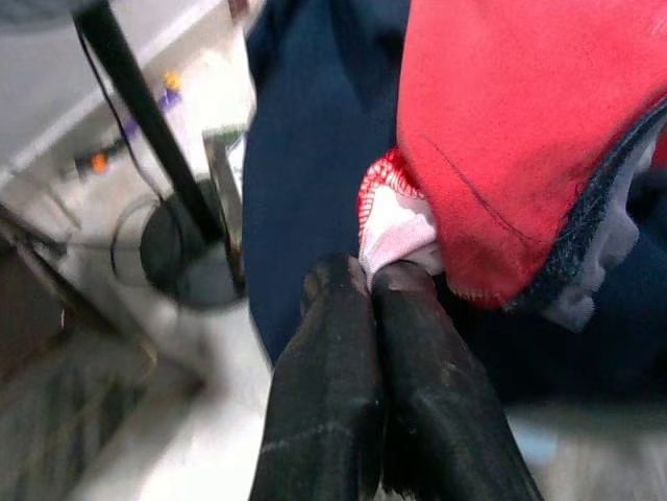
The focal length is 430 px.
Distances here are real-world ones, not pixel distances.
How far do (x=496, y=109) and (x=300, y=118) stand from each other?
0.083m

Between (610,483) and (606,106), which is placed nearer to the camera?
(606,106)

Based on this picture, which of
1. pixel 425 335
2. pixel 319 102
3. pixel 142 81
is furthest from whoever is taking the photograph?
pixel 142 81

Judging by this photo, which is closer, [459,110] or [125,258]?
[459,110]

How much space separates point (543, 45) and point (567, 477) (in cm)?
78.6

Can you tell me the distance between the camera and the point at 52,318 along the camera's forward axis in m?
0.392

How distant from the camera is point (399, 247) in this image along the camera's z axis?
9.2 cm

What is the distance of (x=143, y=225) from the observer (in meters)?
0.849

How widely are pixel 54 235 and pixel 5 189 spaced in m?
0.139

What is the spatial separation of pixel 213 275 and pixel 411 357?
2.535ft

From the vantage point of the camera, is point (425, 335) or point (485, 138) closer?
point (425, 335)

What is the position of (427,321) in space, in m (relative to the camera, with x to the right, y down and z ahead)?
(0.014, 0.011, 0.066)

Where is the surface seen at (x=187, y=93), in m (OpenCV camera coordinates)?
(-0.337, -0.357, 0.951)

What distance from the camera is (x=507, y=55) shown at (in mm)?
92

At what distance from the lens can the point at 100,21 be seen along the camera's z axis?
1.251 ft

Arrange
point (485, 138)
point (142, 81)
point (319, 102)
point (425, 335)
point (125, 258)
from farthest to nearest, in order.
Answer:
point (125, 258) → point (142, 81) → point (319, 102) → point (485, 138) → point (425, 335)

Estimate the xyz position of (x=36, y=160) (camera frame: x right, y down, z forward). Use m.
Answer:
(-0.611, -0.186, 0.857)

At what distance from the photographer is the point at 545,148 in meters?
0.083

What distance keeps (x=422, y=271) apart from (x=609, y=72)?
54mm

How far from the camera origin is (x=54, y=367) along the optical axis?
41.9 cm

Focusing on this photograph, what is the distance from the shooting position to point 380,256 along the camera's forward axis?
9.2 centimetres

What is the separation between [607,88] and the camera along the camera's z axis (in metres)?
0.082
